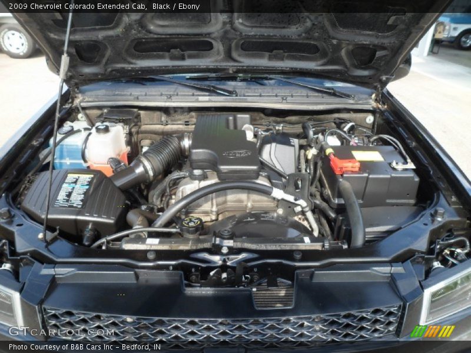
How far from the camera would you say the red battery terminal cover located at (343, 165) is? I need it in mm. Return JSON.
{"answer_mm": 1631}
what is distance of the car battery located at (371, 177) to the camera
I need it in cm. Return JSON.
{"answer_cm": 162.3}
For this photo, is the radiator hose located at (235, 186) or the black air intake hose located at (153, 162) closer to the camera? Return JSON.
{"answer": "radiator hose"}
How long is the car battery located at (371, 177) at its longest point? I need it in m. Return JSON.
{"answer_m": 0.291}
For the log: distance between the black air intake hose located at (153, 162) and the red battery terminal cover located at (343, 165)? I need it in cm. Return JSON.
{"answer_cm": 58.7}
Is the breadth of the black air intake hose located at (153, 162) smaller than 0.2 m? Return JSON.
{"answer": true}
